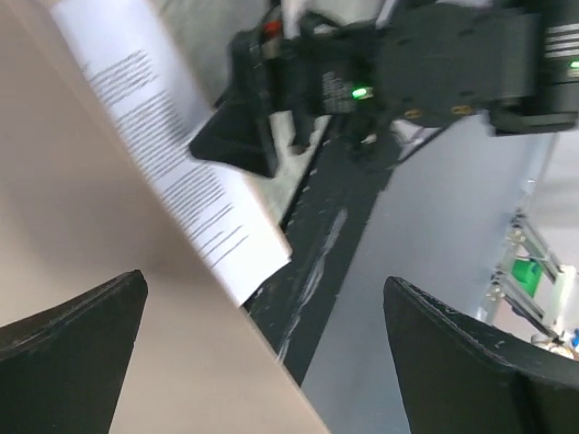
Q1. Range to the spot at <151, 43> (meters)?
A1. About 0.346 m.

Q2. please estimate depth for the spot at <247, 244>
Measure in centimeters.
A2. About 43.1 cm.

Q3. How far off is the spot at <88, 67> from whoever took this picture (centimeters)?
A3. About 31.7 cm.

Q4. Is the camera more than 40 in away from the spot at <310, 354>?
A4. Nope.

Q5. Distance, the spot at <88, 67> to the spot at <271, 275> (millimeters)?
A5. About 259 mm.

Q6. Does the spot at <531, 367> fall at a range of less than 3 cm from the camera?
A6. Nope.

